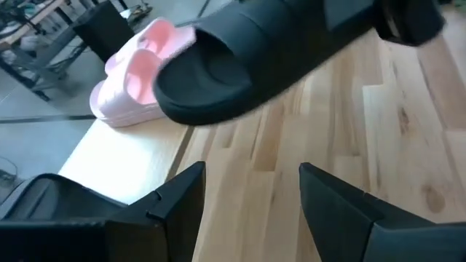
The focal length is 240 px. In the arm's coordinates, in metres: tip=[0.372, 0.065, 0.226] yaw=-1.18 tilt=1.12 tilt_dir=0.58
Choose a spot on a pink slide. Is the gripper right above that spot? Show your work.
Pink slide: at (162, 38)
Spot straight below the gripper: below the picture
Gap right in the picture ~ -0.148 m
Gap up in the picture ~ 0.305 m
Picture right, in the arm's axes = (cos(yaw), sin(yaw)) = (cos(-1.18), sin(-1.18)) = (0.381, -0.925)
Picture up, in the arm's axes = (-sin(yaw), cos(yaw)) = (0.925, 0.381)
Move = gap right * picture right + gap up * picture up = -0.148 * (0.381, -0.925) + 0.305 * (0.925, 0.381) = (0.226, 0.253) m
Goal = tip + move = (0.372, 0.065) + (0.226, 0.253) = (0.598, 0.318) m
Length of the move = sqrt(0.226**2 + 0.253**2) = 0.339 m
Lined up (within 0.02 m)? 0.339 >= 0.02, so no
